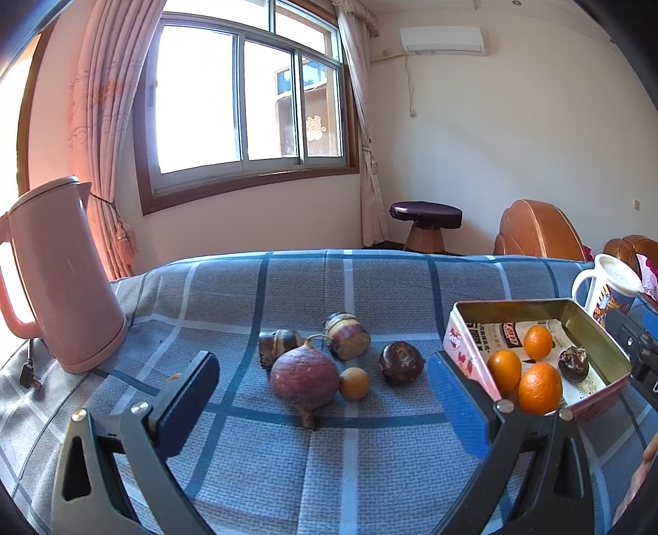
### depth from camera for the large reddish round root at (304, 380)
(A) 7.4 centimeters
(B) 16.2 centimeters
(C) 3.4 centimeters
B

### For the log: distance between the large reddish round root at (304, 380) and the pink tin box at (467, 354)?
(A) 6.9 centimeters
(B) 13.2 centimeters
B

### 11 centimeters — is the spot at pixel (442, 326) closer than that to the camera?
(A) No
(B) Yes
A

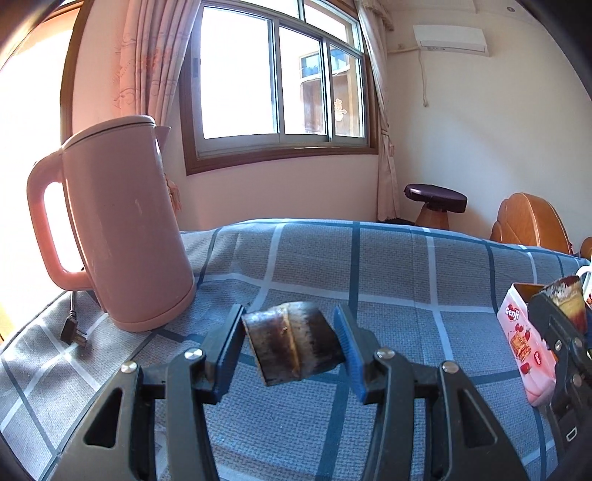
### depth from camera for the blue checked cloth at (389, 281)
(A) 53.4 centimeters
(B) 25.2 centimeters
B

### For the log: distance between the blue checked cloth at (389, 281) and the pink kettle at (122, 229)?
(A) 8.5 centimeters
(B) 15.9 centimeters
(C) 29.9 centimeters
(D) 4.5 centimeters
C

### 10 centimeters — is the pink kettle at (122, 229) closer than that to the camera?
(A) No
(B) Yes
A

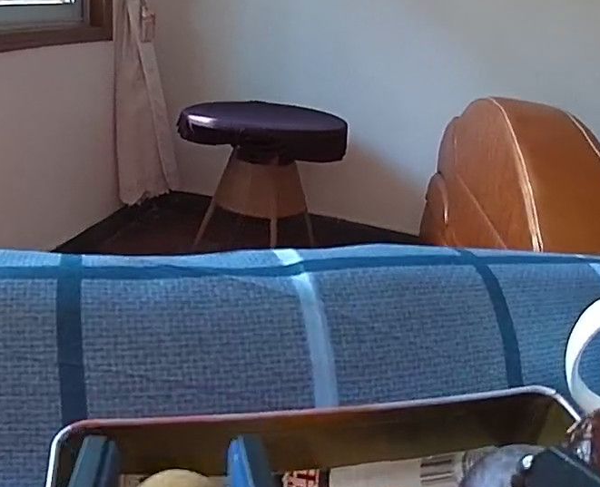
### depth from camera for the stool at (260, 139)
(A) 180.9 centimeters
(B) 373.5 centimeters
A

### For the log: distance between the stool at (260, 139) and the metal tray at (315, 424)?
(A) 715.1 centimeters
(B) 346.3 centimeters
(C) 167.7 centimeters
C

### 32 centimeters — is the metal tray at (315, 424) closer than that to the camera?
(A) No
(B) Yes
B

